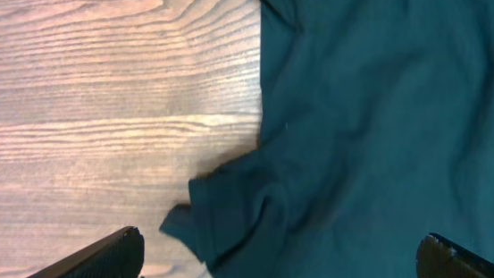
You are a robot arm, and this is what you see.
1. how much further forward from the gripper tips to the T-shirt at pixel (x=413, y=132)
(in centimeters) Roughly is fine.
19
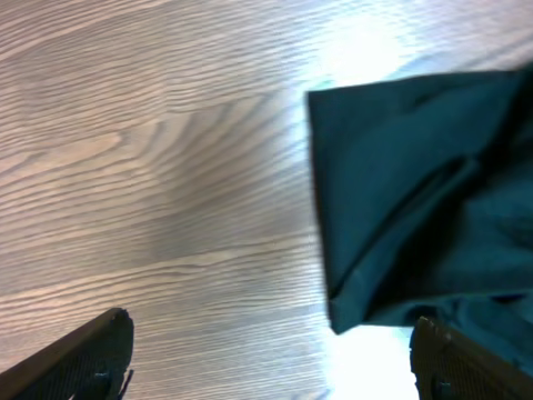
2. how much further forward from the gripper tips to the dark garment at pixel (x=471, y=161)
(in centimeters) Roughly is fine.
21
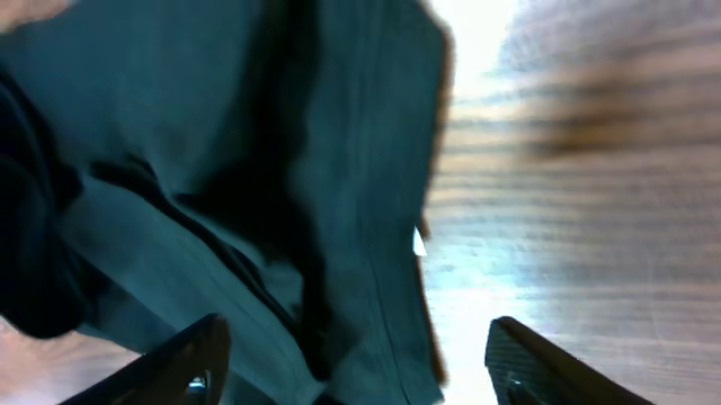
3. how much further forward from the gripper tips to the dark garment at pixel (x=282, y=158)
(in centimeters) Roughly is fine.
8
